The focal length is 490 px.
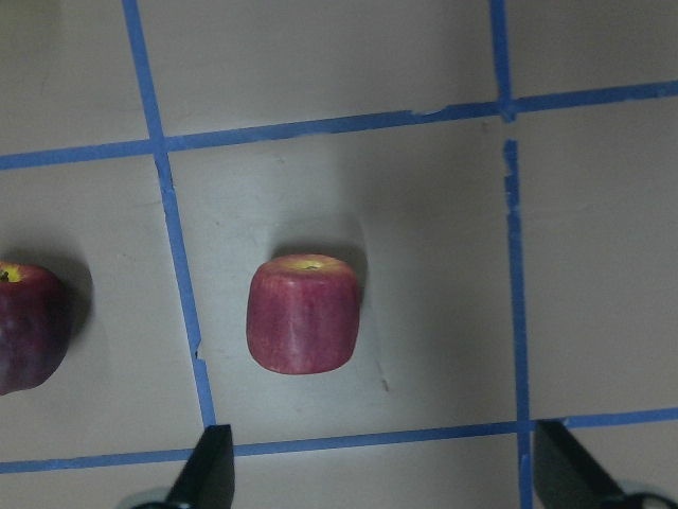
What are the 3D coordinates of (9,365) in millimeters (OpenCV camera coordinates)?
(-206, 67, 302)

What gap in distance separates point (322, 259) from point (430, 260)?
0.263ft

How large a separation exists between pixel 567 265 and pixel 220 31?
0.287 m

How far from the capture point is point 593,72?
1.060ft

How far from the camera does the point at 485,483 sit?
391 mm

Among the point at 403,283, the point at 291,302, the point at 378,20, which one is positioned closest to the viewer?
the point at 291,302

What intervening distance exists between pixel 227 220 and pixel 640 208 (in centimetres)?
29.0

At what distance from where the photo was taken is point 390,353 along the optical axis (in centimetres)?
36.9

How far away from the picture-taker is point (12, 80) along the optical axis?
1.081 feet

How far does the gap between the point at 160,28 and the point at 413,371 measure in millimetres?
298

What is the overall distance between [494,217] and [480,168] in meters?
0.036

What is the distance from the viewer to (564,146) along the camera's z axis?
0.334 meters

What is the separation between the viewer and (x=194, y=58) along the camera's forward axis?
0.325 meters

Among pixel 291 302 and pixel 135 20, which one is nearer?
pixel 291 302

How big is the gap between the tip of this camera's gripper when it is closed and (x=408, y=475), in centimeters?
26.1

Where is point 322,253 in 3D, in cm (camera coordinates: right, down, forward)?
(-1.4, -0.2, 35.3)

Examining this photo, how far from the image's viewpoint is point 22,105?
0.333m

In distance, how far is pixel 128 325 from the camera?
367 mm

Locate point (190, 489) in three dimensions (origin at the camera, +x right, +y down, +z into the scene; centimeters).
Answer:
(-3.4, 5.3, 11.2)

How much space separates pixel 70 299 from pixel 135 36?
0.632 feet

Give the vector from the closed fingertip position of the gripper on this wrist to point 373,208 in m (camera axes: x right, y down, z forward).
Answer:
(0.010, -0.091, 0.185)

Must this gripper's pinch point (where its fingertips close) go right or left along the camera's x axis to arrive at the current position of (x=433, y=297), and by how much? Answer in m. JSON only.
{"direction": "right", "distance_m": 0.055}

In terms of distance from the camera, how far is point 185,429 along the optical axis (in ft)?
1.262

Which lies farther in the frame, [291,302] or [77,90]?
[77,90]

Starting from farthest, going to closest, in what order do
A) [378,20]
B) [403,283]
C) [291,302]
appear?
[403,283], [378,20], [291,302]

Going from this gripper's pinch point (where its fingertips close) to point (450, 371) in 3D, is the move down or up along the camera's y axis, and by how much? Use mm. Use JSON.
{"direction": "down", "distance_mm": 29}
